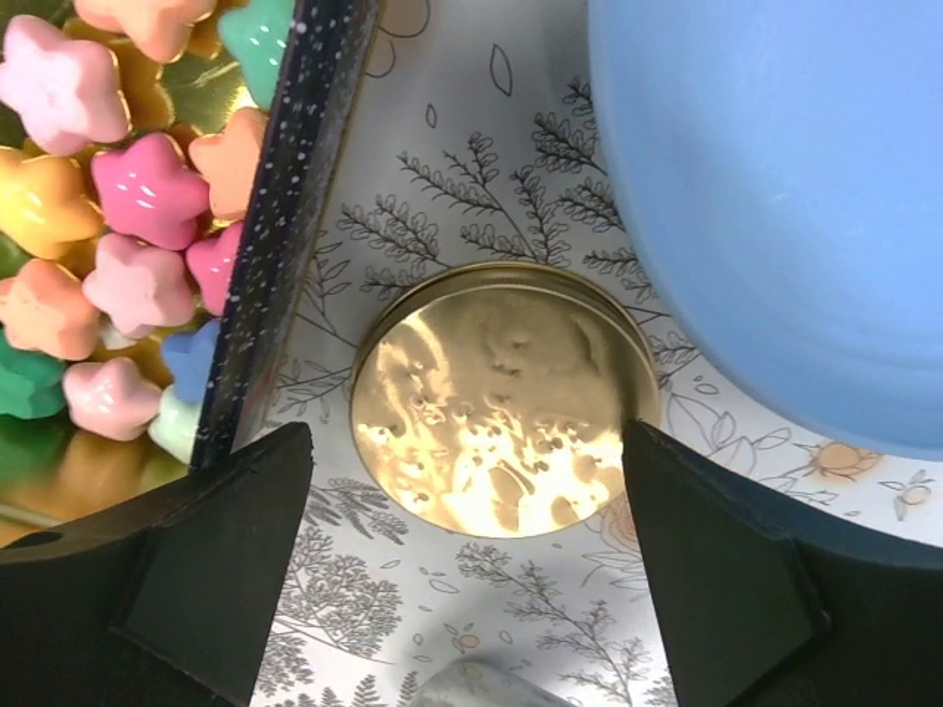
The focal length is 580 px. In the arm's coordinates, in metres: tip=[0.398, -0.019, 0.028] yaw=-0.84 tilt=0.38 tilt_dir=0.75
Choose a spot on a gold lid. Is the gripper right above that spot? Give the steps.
Gold lid: at (504, 402)
Going straight down, the gripper lands at: (466, 434)
Offset right in the image: about 0.009 m
Offset up in the image: about 0.012 m
Image right, in the arm's axes = (cos(yaw), sin(yaw)) = (cos(-0.84), sin(-0.84)) = (0.667, -0.745)
Image up, in the arm's axes = (-sin(yaw), cos(yaw)) = (0.745, 0.667)
Move = offset right * image right + offset up * image up = 0.009 * (0.667, -0.745) + 0.012 * (0.745, 0.667) = (0.015, 0.001) m
Target = tip + move = (0.398, -0.019) + (0.015, 0.001) = (0.413, -0.018) m
Length of the move = sqrt(0.015^2 + 0.001^2) = 0.015 m
Lined up (within 0.02 m)? 0.015 < 0.02, so yes
